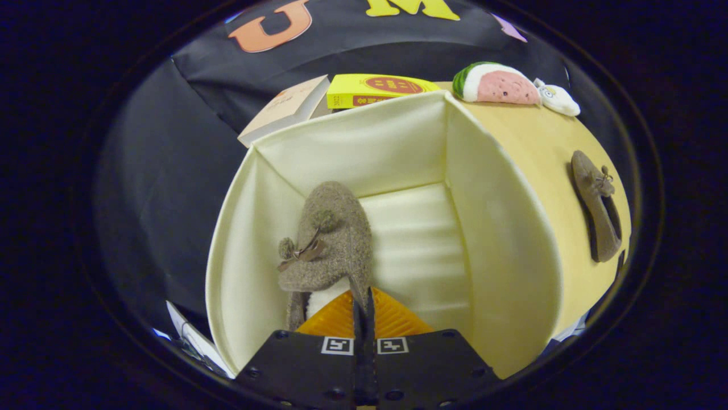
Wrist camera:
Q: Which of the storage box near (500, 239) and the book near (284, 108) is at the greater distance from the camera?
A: Farther: the book
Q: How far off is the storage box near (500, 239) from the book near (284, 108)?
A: Somewhere around 41.6 centimeters.
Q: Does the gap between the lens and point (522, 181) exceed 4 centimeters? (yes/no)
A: yes
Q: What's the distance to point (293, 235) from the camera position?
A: Maybe 19.0 centimeters.
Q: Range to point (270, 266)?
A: Close to 14.2 centimeters.
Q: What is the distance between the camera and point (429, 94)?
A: The depth is 10.9 centimeters.
